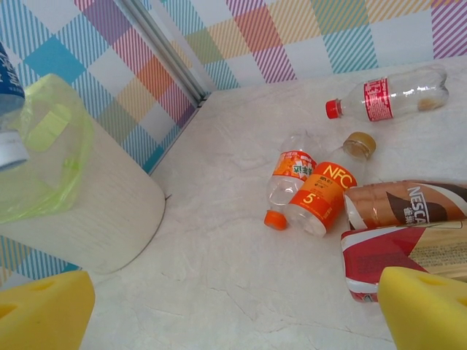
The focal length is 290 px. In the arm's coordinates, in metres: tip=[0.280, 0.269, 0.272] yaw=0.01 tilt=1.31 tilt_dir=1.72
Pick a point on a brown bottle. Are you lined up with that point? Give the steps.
Brown bottle: at (408, 204)
Going straight down, the gripper lands: below the image
Gap right in the image ≈ 0.093 m
Gap up in the image ≈ 0.145 m
Image right, in the arm's axes = (cos(yaw), sin(yaw)) = (cos(0.01), sin(0.01)) = (1.000, 0.010)
Image up, in the arm's axes = (-sin(yaw), cos(yaw)) = (-0.010, 1.000)
Move = gap right × image right + gap up × image up = 0.093 × (1.000, 0.010) + 0.145 × (-0.010, 1.000) = (0.092, 0.146) m
Target = tip + move = (0.280, 0.269) + (0.092, 0.146) = (0.372, 0.415) m
Distance to move = √(0.092² + 0.146²) = 0.173 m
Lined up (within 0.02 m)? 0.173 ≥ 0.02, so no
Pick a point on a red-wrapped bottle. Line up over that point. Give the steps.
Red-wrapped bottle: at (387, 259)
Going straight down, the gripper lands: below the image
Gap right in the image ≈ 0.053 m
Gap up in the image ≈ 0.092 m
Image right, in the arm's axes = (cos(yaw), sin(yaw)) = (cos(0.01), sin(0.01)) = (1.000, 0.010)
Image up, in the arm's axes = (-sin(yaw), cos(yaw)) = (-0.010, 1.000)
Move = gap right × image right + gap up × image up = 0.053 × (1.000, 0.010) + 0.092 × (-0.010, 1.000) = (0.052, 0.093) m
Target = tip + move = (0.280, 0.269) + (0.052, 0.093) = (0.332, 0.362) m
Distance to move = √(0.052² + 0.093²) = 0.107 m
Already lined up (within 0.02 m)? 0.107 ≥ 0.02, so no
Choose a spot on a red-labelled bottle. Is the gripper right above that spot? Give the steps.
Red-labelled bottle: at (387, 95)
Going straight down, the gripper lands: below the image
Gap right in the image ≈ 0.141 m
Gap up in the image ≈ 0.325 m
Image right, in the arm's axes = (cos(yaw), sin(yaw)) = (cos(0.01), sin(0.01)) = (1.000, 0.010)
Image up, in the arm's axes = (-sin(yaw), cos(yaw)) = (-0.010, 1.000)
Move = gap right × image right + gap up × image up = 0.141 × (1.000, 0.010) + 0.325 × (-0.010, 1.000) = (0.138, 0.326) m
Target = tip + move = (0.280, 0.269) + (0.138, 0.326) = (0.418, 0.595) m
Distance to move = √(0.138² + 0.326²) = 0.354 m
Lined up (within 0.02 m)? 0.354 ≥ 0.02, so no
